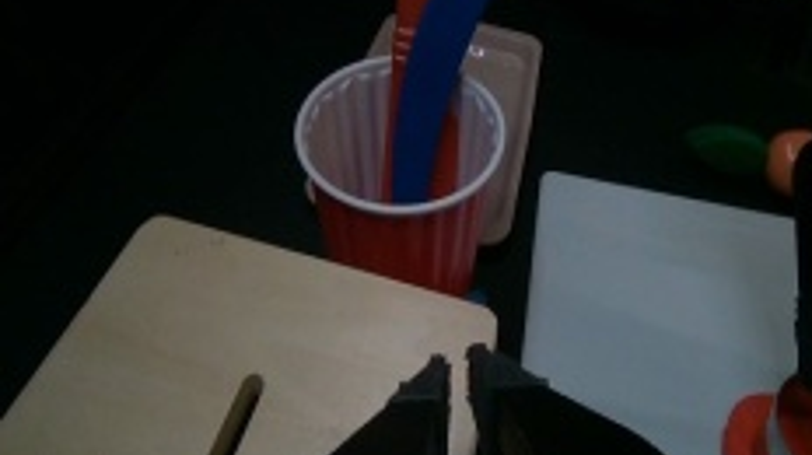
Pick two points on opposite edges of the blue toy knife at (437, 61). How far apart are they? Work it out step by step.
Actual size: about 2.4 cm
Edge pixels: (412, 53), (458, 69)
Size in the image = sqrt((458 - 412)^2 + (69 - 53)^2) = 49 px
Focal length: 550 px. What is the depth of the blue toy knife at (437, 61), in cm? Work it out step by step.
Distance = focal length * actual size / size in the image = 550 * 2.4 / 49 = 26.9 cm
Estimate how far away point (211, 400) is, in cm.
17.2
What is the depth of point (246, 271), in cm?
19.9
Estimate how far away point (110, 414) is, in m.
0.168
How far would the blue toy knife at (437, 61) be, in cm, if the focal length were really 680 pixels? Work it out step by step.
Distance = focal length * actual size / size in the image = 680 * 2.4 / 49 = 33.3 cm
